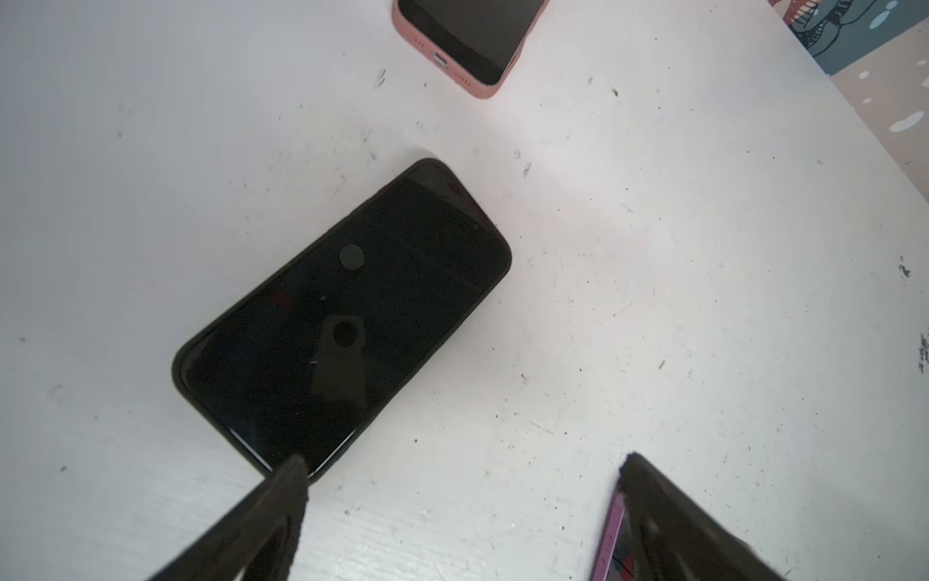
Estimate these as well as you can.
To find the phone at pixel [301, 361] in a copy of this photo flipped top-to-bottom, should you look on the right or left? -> left
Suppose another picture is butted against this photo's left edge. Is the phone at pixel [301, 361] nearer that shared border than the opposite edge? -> yes
